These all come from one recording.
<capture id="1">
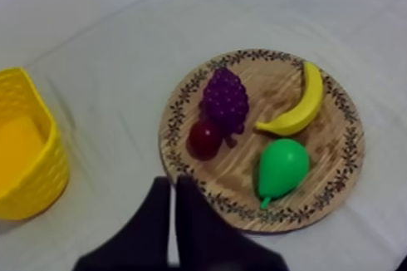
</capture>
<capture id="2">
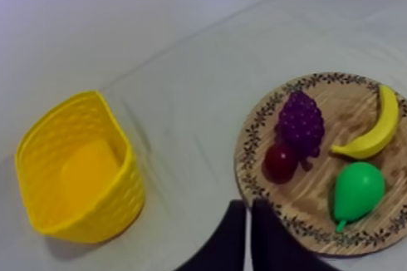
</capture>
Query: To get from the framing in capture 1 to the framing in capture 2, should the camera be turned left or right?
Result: Left.
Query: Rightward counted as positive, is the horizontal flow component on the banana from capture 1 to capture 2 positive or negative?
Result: Positive.
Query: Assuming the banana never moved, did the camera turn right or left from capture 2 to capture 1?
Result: Right.
